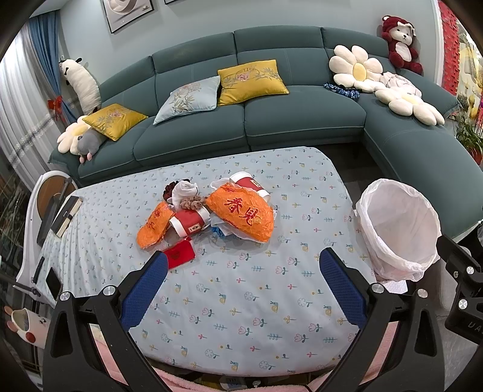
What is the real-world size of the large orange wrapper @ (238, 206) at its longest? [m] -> 0.141 m
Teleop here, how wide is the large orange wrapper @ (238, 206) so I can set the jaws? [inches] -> 3.2 in
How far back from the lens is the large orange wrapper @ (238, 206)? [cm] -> 36.5 cm
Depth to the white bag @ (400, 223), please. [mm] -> 412 mm
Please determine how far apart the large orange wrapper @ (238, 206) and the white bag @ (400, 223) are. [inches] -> 19.6 in
